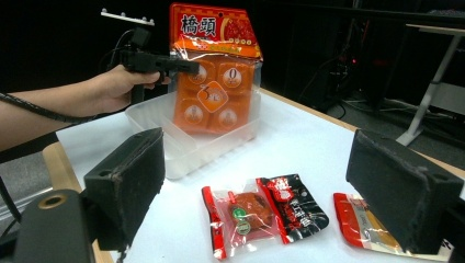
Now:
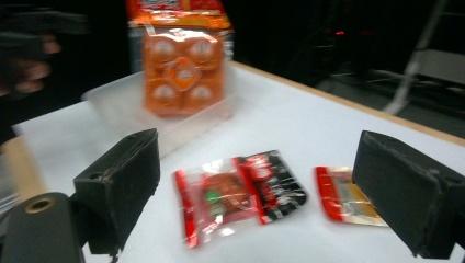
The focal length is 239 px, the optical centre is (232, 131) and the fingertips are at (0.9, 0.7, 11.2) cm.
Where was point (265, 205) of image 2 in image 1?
[288, 226]
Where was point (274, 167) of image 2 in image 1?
[295, 190]
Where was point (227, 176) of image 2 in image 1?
[252, 196]
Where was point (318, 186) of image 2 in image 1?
[337, 212]
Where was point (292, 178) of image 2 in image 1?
[312, 201]
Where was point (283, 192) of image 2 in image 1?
[304, 214]
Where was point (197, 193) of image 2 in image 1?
[225, 209]
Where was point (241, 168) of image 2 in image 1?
[265, 188]
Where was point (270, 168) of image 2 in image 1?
[291, 190]
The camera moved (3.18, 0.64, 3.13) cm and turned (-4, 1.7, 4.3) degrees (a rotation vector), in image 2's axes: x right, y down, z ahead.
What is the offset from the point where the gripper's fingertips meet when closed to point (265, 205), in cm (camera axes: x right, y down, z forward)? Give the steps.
In image 1: (288, 226)
Lens distortion: small
With the camera's turn undone = (288, 226) rotated by (4, -1.7, -4.3) degrees = (285, 203)
Parallax in x = 285 - 265 = 20 px
Pixels from centre = 285 - 232 = 53 px
Depth = (focal length · move right - pixels from centre · move ahead) / parallax = (239 · 3.18 - 53 · 3.13) / 20 = (760.02 - 165.89) / 20 = 594.13 / 20 = 29.7 cm
Right of the camera = (x - centre x) · depth / focal length = (265 - 232) · 29.7 / 239 = 4.1 cm
Down from the camera = (y - centre y) · depth / focal length = (205 - 131) · 29.7 / 239 = 9.2 cm
From the fingertips = (right, down, depth) - fingertips = (4.1, 9.2, 29.7) - (0.9, 0.7, 11.2) = (3.2, 8.5, 18.5) cm
Between the fingers? no
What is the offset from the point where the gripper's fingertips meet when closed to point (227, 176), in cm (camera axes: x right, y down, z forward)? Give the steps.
In image 1: (252, 196)
Lens distortion: small
With the camera's turn undone = (252, 196) rotated by (4, -1.7, -4.3) degrees = (249, 177)
Parallax in x = 249 - 227 = 22 px
Pixels from centre = 249 - 232 = 17 px
Depth = (focal length · move right - pixels from centre · move ahead) / parallax = (239 · 3.18 - 17 · 3.13) / 22 = (760.02 - 53.21) / 22 = 706.81 / 22 = 32.1 cm
Right of the camera ≈ -0.6 cm
Down from the camera ≈ 6.2 cm
From the fingertips = (right, down, depth) - fingertips = (-0.6, 6.2, 32.1) - (0.9, 0.7, 11.2) = (-1.5, 5.5, 20.9) cm
Between the fingers? no
